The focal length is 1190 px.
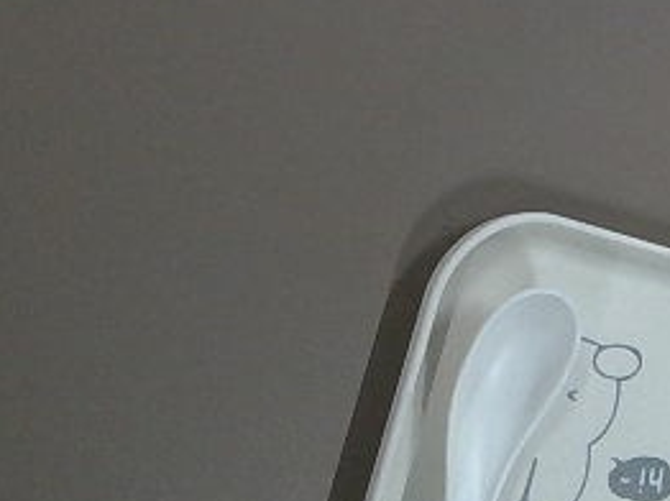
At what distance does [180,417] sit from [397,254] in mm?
78

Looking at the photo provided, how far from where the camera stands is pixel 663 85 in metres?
0.382

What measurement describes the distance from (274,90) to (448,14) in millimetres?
58

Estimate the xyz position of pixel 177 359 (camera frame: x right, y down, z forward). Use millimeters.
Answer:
(-43, 30, 346)

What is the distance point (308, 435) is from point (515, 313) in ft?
0.235

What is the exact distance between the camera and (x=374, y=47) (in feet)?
1.142

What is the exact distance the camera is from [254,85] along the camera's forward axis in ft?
1.112

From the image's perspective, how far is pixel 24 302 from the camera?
1.085 feet

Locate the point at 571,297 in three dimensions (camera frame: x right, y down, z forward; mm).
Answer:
(77, 16, 382)

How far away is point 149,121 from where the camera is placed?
13.08 inches

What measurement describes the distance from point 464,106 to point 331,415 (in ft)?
0.333

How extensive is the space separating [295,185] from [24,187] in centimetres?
7.2

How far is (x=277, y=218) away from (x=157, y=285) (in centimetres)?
3.8

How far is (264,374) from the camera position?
355 mm

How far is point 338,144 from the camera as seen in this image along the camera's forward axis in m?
0.350

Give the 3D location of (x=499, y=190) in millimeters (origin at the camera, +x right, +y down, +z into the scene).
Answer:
(51, -19, 369)

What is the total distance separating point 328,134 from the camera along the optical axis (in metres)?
0.349

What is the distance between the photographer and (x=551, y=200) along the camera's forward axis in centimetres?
37.6
